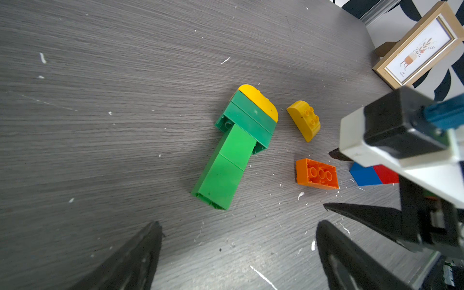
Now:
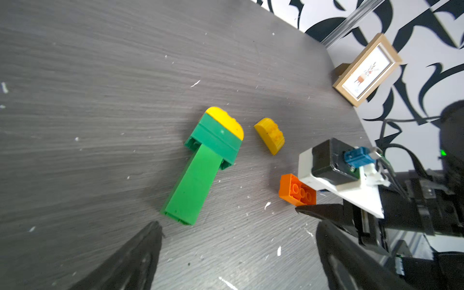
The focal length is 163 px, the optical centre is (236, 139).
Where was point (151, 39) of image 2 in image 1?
[180, 12]
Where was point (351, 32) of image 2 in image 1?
[398, 6]
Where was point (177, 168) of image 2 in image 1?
[207, 149]
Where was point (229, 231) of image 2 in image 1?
[261, 219]
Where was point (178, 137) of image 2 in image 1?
[208, 117]
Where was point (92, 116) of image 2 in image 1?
[124, 91]
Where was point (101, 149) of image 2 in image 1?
[133, 125]
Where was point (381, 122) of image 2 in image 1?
hidden
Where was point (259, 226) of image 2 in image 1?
[292, 217]
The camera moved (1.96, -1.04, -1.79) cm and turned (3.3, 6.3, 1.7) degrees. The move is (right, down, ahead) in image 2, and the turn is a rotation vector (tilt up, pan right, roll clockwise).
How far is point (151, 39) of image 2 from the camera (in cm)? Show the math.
Same point in image 1: (180, 12)
Lens distortion: small, but non-square pixels can throw off triangulation
Depth ≈ 24.4 cm
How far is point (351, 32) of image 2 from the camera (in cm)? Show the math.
Same point in image 1: (398, 6)
Lens distortion: small, but non-square pixels can throw off triangulation
Depth ≈ 72.6 cm
